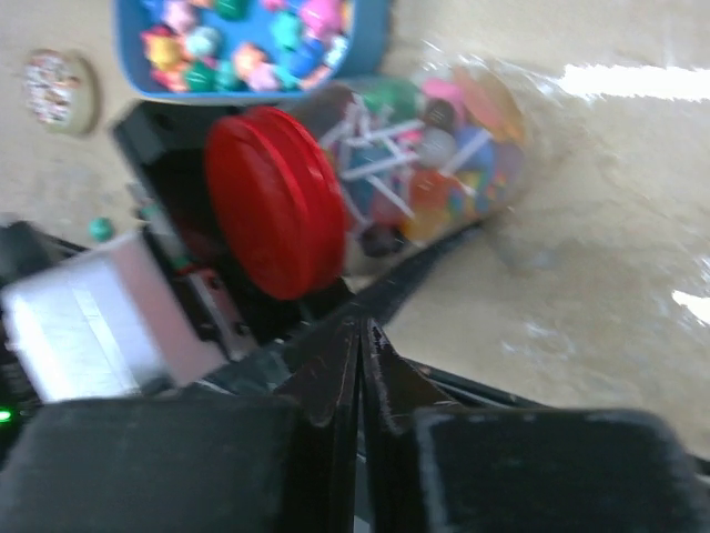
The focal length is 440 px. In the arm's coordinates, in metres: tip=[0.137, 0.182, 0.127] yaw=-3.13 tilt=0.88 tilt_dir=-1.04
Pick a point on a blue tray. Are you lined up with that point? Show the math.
Blue tray: pixel (257, 27)
Spot straight below the gripper: (467, 278)
Offset right in the image ≈ -0.136 m
Offset up in the image ≈ 0.156 m
Image right, in the arm's axes = (cos(yaw), sin(yaw)) = (cos(-3.13), sin(-3.13)) = (-1.000, -0.012)
Image up, in the arm's axes = (-sin(yaw), cos(yaw)) = (0.012, -1.000)
Move = offset right * image right + offset up * image up = -0.136 * (-1.000, -0.012) + 0.156 * (0.012, -1.000) = (0.138, -0.154) m
Goal = tip + move = (0.137, 0.182) + (0.138, -0.154) = (0.275, 0.028) m
Length of the move = sqrt(0.138^2 + (-0.154)^2) = 0.207 m
Lined up (within 0.02 m)? 0.207 >= 0.02, so no
